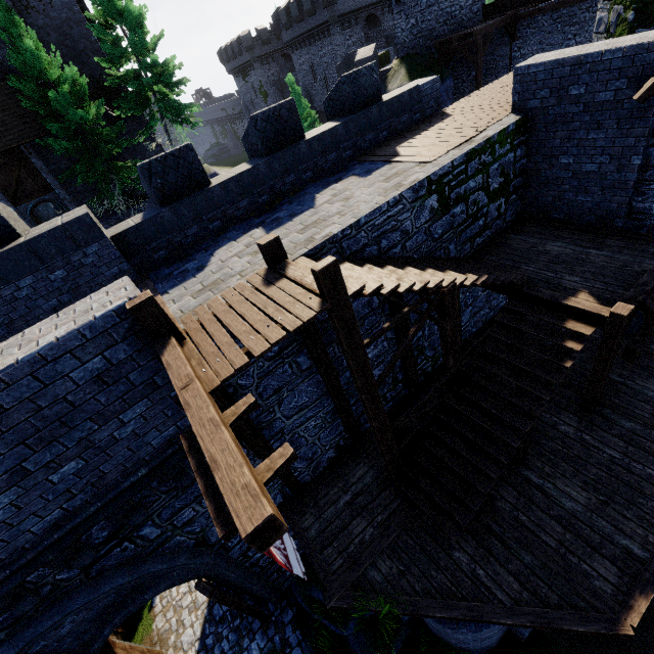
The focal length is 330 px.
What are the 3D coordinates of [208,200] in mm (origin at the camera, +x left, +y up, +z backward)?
(2910, 3112, -8062)

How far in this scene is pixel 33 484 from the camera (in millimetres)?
4523

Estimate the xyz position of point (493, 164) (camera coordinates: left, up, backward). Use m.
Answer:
(-4.22, 4.14, -8.30)

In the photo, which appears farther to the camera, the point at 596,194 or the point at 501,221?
the point at 501,221

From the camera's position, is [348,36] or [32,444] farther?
[348,36]

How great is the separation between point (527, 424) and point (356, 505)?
14.8 ft

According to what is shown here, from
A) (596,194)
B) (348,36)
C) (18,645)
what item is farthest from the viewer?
(348,36)

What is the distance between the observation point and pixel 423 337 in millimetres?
9586

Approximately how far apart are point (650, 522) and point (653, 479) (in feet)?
3.13

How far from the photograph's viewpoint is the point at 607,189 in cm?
802

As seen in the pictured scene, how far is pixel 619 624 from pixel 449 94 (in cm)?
2465

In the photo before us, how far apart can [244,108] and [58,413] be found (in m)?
67.6

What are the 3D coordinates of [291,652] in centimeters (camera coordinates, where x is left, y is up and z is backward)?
(103, -949, -953)

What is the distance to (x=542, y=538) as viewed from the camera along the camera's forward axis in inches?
266

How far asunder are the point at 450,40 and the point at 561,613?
89.8 ft

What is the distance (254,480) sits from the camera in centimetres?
254

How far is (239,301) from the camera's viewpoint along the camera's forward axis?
203 inches

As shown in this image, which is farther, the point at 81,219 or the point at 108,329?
the point at 81,219

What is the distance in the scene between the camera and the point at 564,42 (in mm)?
18219

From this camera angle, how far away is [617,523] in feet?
21.6

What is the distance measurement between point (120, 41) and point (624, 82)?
83.2 feet

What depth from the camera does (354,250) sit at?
22.3 ft

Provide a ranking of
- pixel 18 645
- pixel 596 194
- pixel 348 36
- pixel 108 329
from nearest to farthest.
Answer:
pixel 108 329, pixel 18 645, pixel 596 194, pixel 348 36
